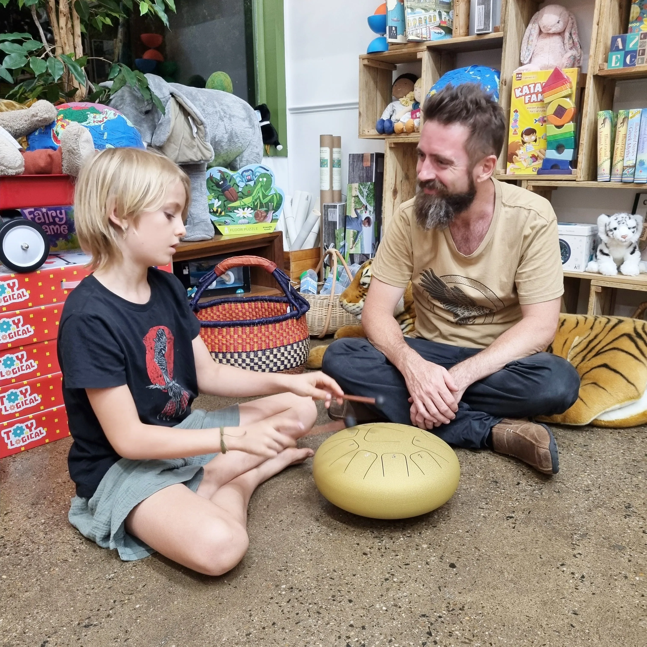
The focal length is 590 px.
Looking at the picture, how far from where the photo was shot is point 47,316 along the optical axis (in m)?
1.56

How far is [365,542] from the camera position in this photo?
1166 mm

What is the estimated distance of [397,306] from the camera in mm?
2096

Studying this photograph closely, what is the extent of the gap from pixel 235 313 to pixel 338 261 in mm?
871

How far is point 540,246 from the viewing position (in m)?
1.50

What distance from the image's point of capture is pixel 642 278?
83.0 inches

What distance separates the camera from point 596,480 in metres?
1.39

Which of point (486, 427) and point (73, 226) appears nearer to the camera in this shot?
point (486, 427)

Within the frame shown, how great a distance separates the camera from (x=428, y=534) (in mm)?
1188

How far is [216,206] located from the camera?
103 inches

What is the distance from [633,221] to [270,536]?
1756 mm

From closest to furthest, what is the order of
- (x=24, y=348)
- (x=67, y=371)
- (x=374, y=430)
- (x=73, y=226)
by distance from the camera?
1. (x=67, y=371)
2. (x=374, y=430)
3. (x=24, y=348)
4. (x=73, y=226)

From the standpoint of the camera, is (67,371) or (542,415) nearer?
(67,371)

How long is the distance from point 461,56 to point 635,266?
1.18 meters

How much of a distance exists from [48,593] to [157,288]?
0.60m

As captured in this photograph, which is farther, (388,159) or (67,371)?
(388,159)

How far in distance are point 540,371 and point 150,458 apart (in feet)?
3.11

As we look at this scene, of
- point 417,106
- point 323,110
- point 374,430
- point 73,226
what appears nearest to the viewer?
point 374,430

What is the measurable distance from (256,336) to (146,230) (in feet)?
2.75

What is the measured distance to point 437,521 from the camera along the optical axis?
123 cm

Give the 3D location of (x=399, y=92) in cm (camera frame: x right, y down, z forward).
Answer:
(35, -106, 270)

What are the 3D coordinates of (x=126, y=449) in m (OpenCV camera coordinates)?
(-0.35, 0.22, 1.04)

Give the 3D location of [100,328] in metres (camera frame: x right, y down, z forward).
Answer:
(-0.40, 0.01, 1.04)
